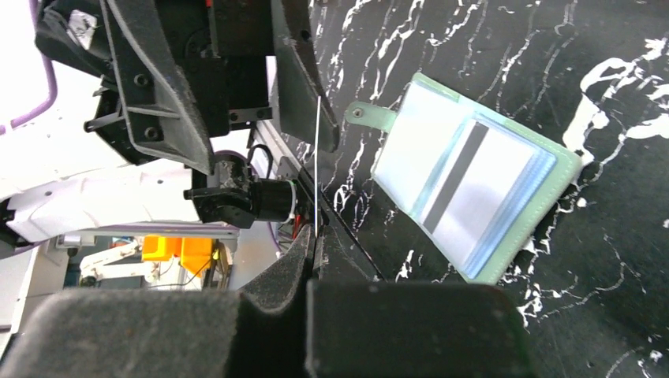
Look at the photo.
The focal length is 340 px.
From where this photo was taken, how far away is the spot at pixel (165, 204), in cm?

About 40.9 centimetres

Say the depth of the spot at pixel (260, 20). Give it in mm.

About 213 millimetres

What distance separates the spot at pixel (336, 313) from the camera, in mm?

About 32 millimetres

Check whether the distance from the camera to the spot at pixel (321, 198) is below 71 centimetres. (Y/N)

Y

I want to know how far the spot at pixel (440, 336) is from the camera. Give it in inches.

About 1.2 inches

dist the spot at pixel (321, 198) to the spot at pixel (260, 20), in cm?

About 26.3 centimetres

